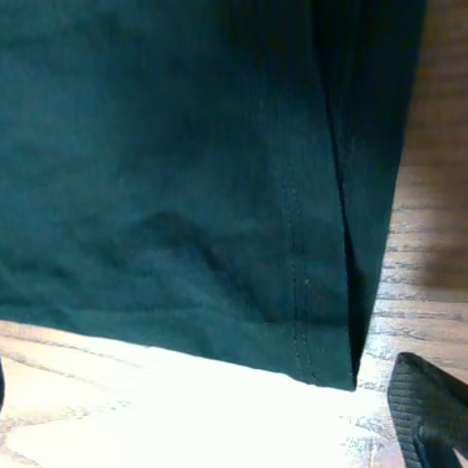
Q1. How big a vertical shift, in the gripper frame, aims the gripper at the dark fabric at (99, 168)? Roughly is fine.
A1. That's 0.03 m up, gripper frame.

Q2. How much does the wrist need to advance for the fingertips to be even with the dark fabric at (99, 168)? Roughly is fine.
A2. About 0.06 m along the axis.

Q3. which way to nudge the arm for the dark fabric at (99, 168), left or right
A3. Left for the dark fabric at (99, 168).

